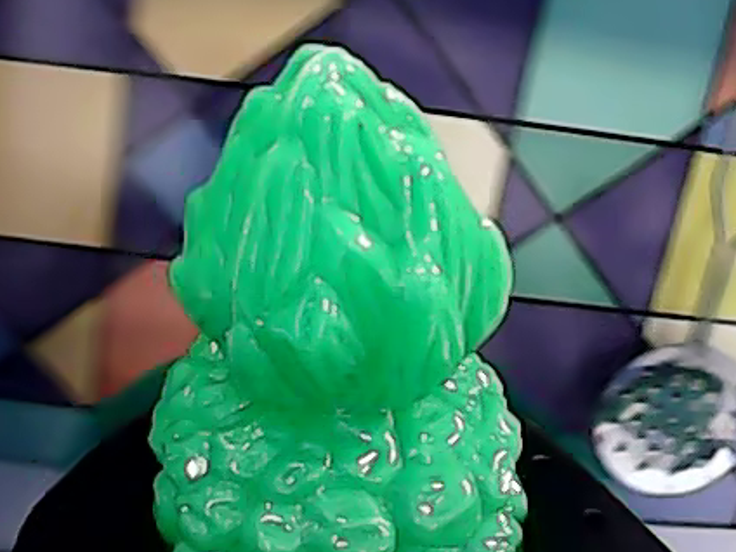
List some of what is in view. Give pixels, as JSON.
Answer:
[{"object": "green pineapple", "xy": [337, 407]}]

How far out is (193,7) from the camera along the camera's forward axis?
29.1cm

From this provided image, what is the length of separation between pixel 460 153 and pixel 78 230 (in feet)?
0.360

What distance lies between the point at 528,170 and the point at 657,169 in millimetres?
36

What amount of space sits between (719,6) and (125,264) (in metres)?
0.179

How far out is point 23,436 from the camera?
35.2 cm

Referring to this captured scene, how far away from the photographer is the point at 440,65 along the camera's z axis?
0.300 metres

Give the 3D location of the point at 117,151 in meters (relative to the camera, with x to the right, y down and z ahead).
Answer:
(-0.069, -0.034, 0.310)

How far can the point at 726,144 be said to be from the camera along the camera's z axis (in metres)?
0.312

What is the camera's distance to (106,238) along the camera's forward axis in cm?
32.2

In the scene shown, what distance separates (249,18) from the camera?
0.293 m

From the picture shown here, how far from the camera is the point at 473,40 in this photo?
29.7 cm

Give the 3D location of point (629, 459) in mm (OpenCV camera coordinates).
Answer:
(79, 55, 343)

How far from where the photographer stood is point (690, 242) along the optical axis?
1.070ft

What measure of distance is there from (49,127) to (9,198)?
0.025 m
